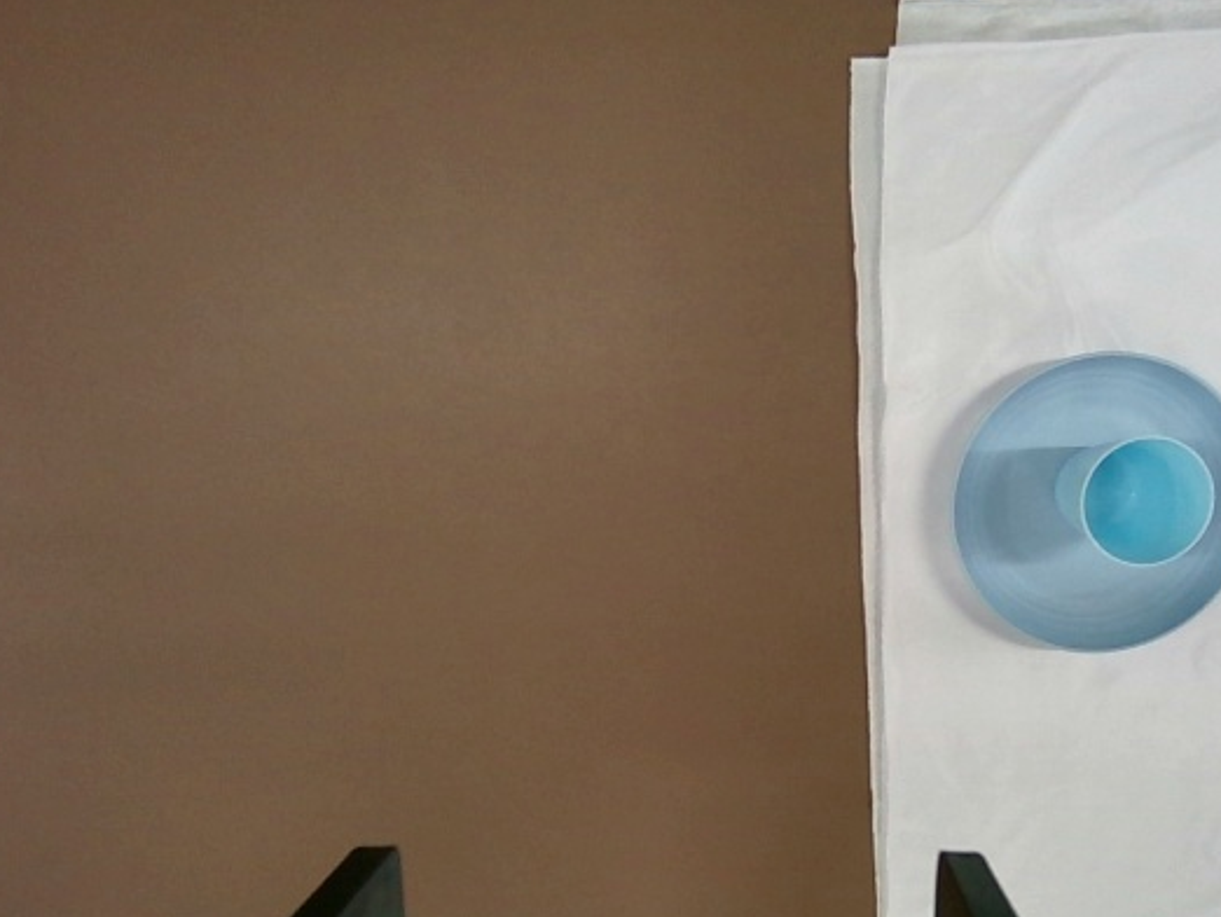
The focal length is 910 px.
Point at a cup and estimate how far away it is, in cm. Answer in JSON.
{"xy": [1135, 494], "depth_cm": 58.6}
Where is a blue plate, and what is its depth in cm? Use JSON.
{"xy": [1079, 600], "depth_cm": 61.5}
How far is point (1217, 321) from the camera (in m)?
0.59
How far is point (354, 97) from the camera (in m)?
0.59
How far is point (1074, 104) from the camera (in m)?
0.56
